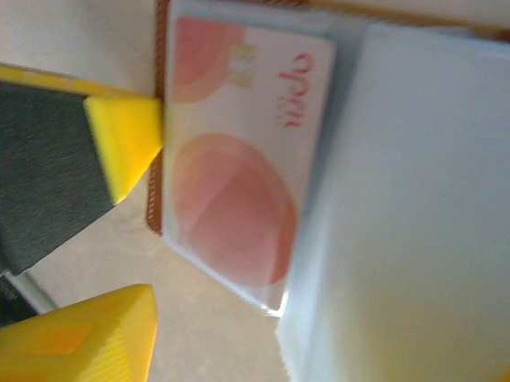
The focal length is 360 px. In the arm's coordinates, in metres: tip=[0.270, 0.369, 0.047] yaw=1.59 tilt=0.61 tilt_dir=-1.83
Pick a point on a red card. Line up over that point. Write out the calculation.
Red card: pixel (241, 167)
Where the gripper would land: (287, 266)
Gap right in the picture ≈ -0.015 m
Gap up in the picture ≈ 0.029 m
Picture right, in the arm's axes = (cos(yaw), sin(yaw)) = (cos(1.59), sin(1.59)) = (-0.019, 1.000)
Picture up, in the arm's axes = (-sin(yaw), cos(yaw)) = (-1.000, -0.019)
Move = gap right · picture right + gap up · picture up = -0.015 · (-0.019, 1.000) + 0.029 · (-1.000, -0.019) = (-0.029, -0.016) m
Target = tip + move = (0.270, 0.369) + (-0.029, -0.016) = (0.241, 0.353) m
Distance to move = √((-0.029)² + (-0.016)²) = 0.033 m
Lined up before moving (within 0.02 m)? 0.033 ≥ 0.02, so no
